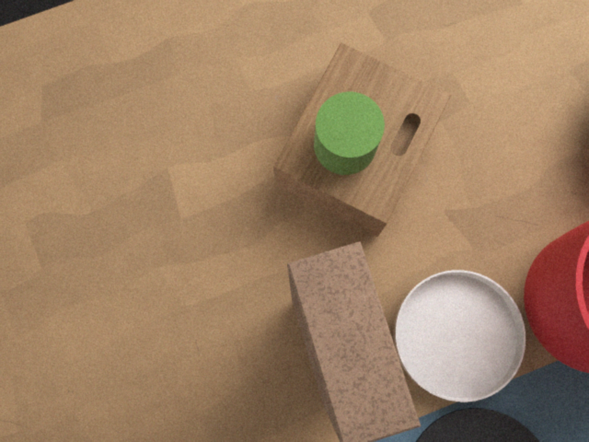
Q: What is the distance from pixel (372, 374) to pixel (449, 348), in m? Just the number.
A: 0.21
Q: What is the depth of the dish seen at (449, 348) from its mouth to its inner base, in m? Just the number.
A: 0.01
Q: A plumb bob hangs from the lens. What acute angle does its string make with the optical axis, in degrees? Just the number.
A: 11
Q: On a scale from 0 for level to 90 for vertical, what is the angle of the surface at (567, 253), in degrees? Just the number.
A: 89
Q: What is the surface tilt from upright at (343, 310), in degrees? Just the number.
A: 90
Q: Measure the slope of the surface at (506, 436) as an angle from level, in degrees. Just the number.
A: 0
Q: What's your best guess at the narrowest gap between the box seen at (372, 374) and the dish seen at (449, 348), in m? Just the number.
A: 0.03
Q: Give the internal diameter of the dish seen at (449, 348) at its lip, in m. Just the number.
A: 0.08
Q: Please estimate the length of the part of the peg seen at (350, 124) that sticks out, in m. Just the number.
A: 0.04
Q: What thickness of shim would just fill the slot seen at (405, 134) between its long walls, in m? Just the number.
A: 0.01
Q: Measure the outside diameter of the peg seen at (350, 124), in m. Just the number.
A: 0.04
